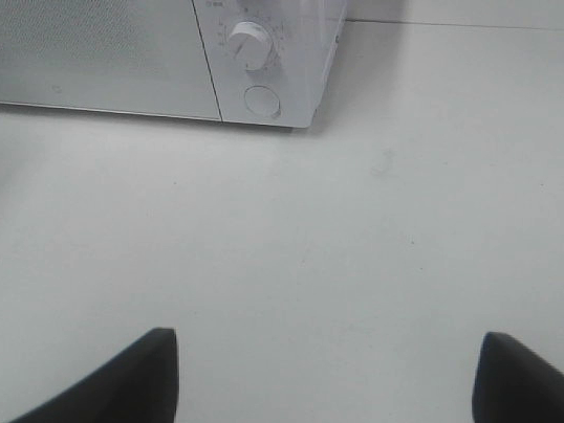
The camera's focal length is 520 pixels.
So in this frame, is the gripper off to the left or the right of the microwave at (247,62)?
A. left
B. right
B
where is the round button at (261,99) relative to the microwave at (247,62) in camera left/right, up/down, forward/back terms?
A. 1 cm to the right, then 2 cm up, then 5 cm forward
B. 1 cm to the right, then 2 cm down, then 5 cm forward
B
